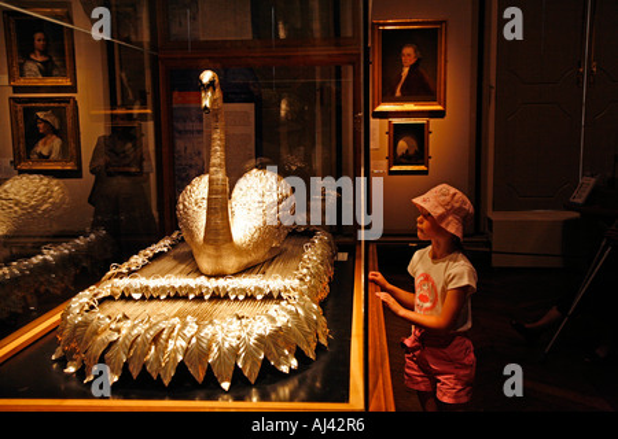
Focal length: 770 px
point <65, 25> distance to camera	2.83 m
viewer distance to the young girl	2.42 m
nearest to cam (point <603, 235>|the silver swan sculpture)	Point <603, 235>
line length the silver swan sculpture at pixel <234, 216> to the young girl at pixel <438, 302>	1.23 m
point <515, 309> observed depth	2.47 m
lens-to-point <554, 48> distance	2.39 m
